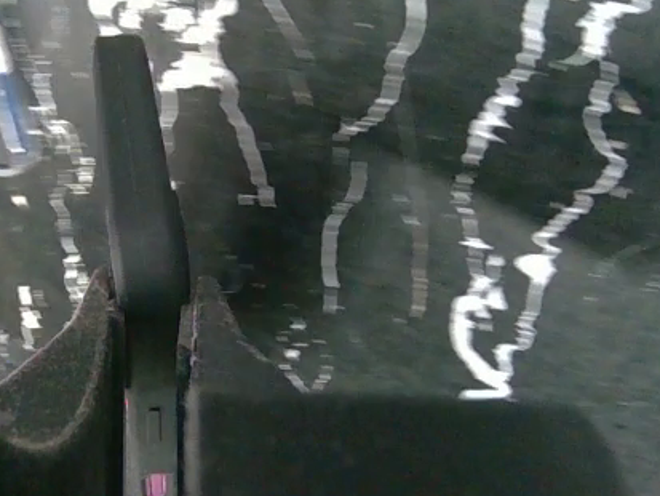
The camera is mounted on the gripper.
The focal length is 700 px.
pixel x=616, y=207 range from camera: 16.6 centimetres.
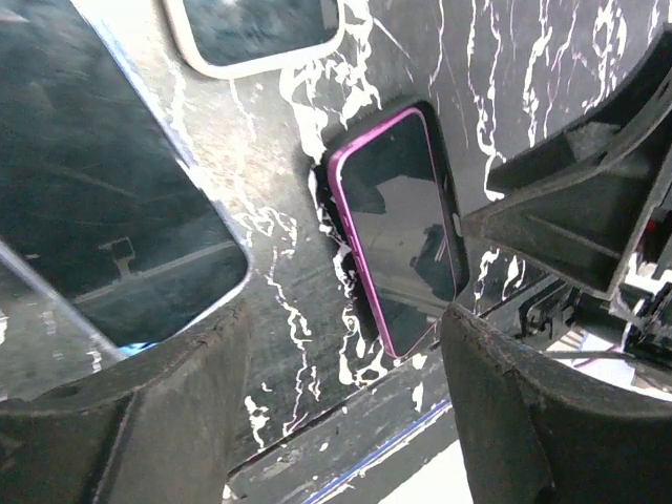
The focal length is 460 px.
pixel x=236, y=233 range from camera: 21.2 centimetres.
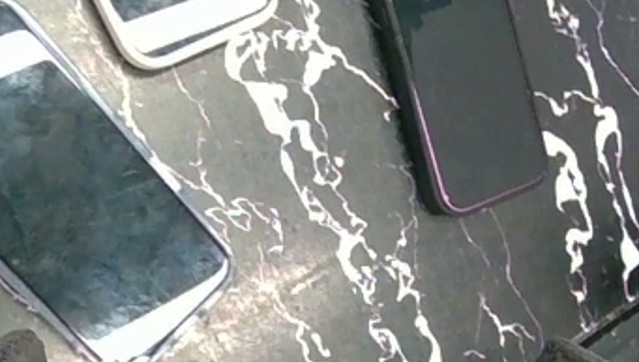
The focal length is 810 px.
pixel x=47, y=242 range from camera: 31.0 centimetres.
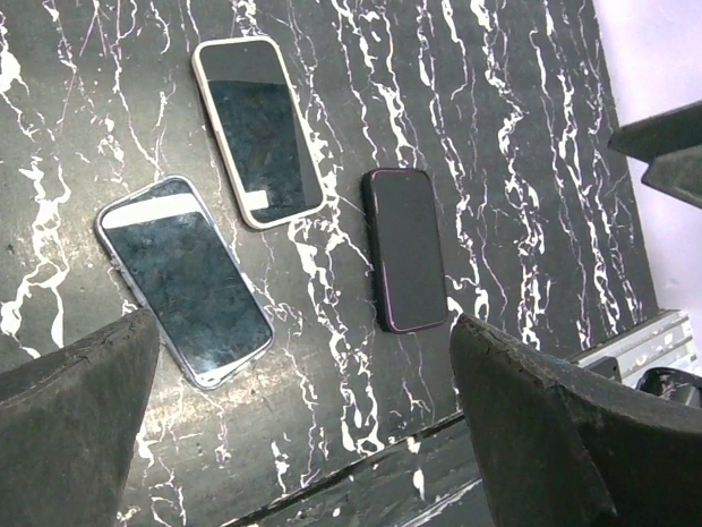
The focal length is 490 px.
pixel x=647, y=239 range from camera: 71.7 centimetres.
